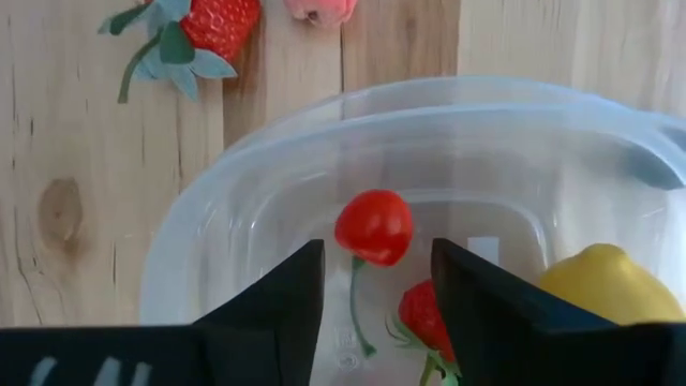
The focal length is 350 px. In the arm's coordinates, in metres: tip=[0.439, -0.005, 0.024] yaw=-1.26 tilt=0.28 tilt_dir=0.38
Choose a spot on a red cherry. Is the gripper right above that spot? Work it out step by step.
Red cherry: at (373, 226)
Spot straight below the gripper: (377, 244)
Error right in the image ≈ -0.001 m
Error up in the image ≈ 0.007 m
Image right, in the arm's axes = (cos(yaw), sin(yaw)) = (cos(-1.26), sin(-1.26)) = (0.306, -0.952)
Image up, in the arm's axes = (-sin(yaw), cos(yaw)) = (0.952, 0.306)
Move = error right × image right + error up × image up = -0.001 × (0.306, -0.952) + 0.007 × (0.952, 0.306) = (0.006, 0.003) m
New position = tip + move = (0.439, -0.005) + (0.006, 0.003) = (0.445, -0.002) m
Length of the move = √(0.006² + 0.003²) = 0.007 m
Lined up (within 0.02 m)? 0.007 < 0.02, so yes
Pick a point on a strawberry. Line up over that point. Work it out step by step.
Strawberry: at (422, 315)
Spot straight below the gripper: (377, 244)
Error right in the image ≈ 0.018 m
Error up in the image ≈ -0.028 m
Image right, in the arm's axes = (cos(yaw), sin(yaw)) = (cos(-1.26), sin(-1.26)) = (0.306, -0.952)
Image up, in the arm's axes = (-sin(yaw), cos(yaw)) = (0.952, 0.306)
Move = error right × image right + error up × image up = 0.018 × (0.306, -0.952) + (-0.028) × (0.952, 0.306) = (-0.021, -0.026) m
New position = tip + move = (0.439, -0.005) + (-0.021, -0.026) = (0.418, -0.031) m
Length of the move = √((-0.021)² + (-0.026)²) = 0.033 m
Lined up before the move (within 0.02 m)? 0.033 ≥ 0.02, so no
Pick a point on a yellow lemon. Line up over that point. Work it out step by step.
Yellow lemon: at (600, 284)
Spot straight below the gripper: (377, 244)
Error right in the image ≈ 0.059 m
Error up in the image ≈ -0.004 m
Image right, in the arm's axes = (cos(yaw), sin(yaw)) = (cos(-1.26), sin(-1.26)) = (0.306, -0.952)
Image up, in the arm's axes = (-sin(yaw), cos(yaw)) = (0.952, 0.306)
Move = error right × image right + error up × image up = 0.059 × (0.306, -0.952) + (-0.004) × (0.952, 0.306) = (0.014, -0.057) m
New position = tip + move = (0.439, -0.005) + (0.014, -0.057) = (0.453, -0.062) m
Length of the move = √(0.014² + (-0.057)²) = 0.059 m
Lined up before the move (within 0.02 m)? 0.059 ≥ 0.02, so no
